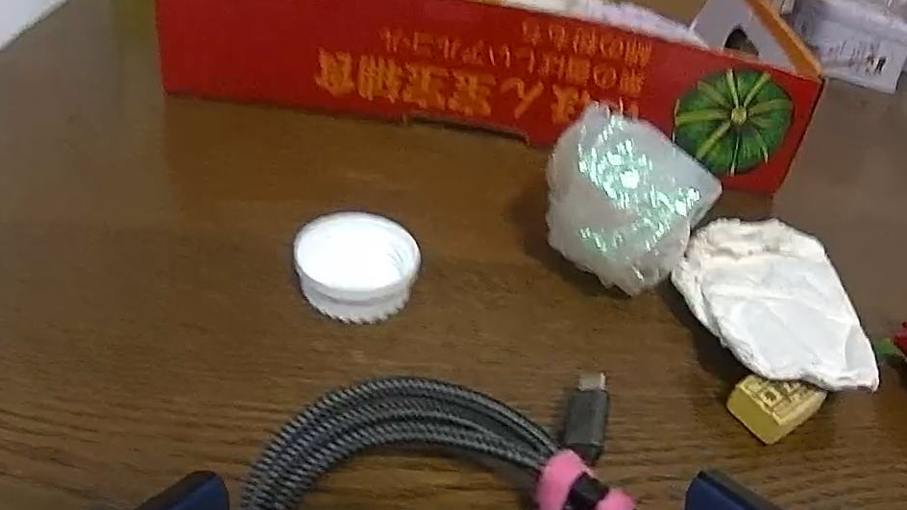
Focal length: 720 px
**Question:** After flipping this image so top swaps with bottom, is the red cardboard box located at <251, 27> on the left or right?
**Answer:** Left

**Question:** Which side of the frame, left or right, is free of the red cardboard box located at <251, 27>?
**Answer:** Right

